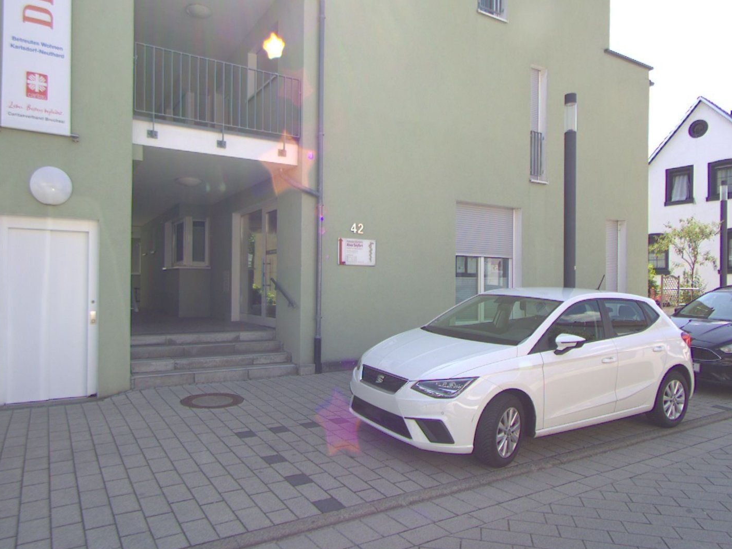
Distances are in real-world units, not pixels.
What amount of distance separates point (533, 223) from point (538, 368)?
6919mm

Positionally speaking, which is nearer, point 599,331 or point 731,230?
point 599,331

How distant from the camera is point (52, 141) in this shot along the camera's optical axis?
6123 mm

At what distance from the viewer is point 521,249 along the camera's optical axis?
10.8 metres

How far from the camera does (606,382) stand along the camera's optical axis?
511 centimetres

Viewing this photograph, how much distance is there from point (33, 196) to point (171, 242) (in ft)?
24.1

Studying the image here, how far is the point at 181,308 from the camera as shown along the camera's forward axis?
467 inches

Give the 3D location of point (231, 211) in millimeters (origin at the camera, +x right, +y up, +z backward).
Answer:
(-2924, 1291, -10865)

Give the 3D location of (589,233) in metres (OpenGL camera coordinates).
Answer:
(5.08, 0.90, -12.07)

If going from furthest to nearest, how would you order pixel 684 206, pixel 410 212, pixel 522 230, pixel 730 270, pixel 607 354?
pixel 684 206, pixel 730 270, pixel 522 230, pixel 410 212, pixel 607 354

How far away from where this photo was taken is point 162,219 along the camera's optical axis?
13.1m

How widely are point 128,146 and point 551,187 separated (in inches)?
337

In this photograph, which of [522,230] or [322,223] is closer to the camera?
[322,223]

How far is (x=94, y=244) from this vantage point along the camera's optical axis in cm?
640

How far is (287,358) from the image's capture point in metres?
8.16

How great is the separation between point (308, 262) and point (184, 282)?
516 centimetres

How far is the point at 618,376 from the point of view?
17.1ft

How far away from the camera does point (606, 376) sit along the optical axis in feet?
16.8

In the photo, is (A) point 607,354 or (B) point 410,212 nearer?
(A) point 607,354

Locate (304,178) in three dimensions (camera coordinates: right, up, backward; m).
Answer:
(-0.99, 1.46, -8.07)

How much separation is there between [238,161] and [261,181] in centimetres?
143

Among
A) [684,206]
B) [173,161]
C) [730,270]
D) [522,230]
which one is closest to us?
[173,161]

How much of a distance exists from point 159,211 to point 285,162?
22.5ft
